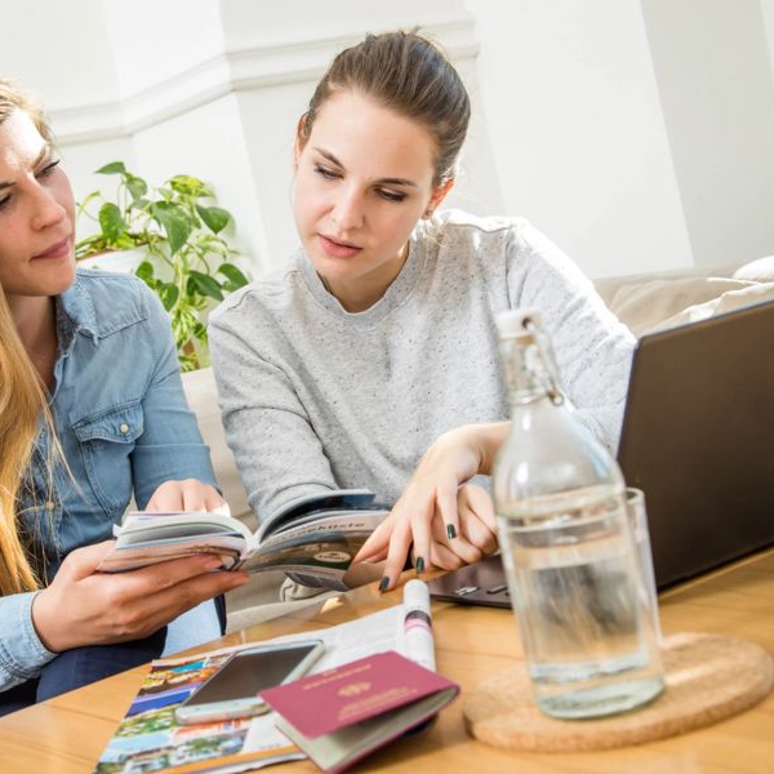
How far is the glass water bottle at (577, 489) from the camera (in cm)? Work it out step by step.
Endpoints: (516, 311), (606, 718)
True size: about 22.4 cm
Apparent size = sqrt((606 - 516)^2 + (718 - 311)^2) = 417 px
Focal length: about 1250 px
Distance = focal length * true size / apparent size = 1250 * 22.4 / 417 = 67.1 cm
